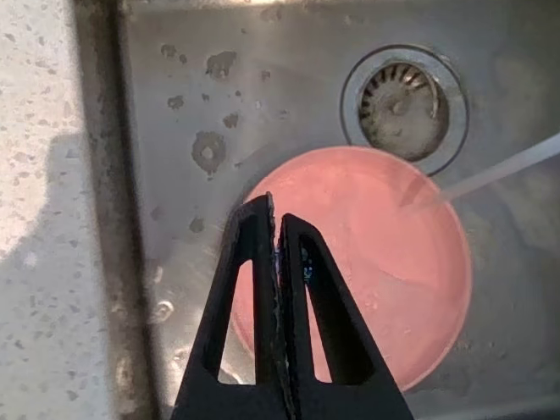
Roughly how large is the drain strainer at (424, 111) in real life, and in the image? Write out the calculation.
True size ≈ 11.3 cm
Opposite edges: (347, 81), (466, 128)
Apparent size = √((466 - 347)² + (128 - 81)²) = 128 px
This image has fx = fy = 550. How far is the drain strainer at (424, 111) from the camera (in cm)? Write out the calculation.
Depth = focal length · true size / apparent size = 550 · 11.3 / 128 = 48.6 cm
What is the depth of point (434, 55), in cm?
47.9
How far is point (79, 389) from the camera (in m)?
0.226
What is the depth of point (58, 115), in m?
0.226
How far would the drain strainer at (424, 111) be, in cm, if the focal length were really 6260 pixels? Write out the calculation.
Depth = focal length · true size / apparent size = 6260 · 11.3 / 128 = 552.6 cm
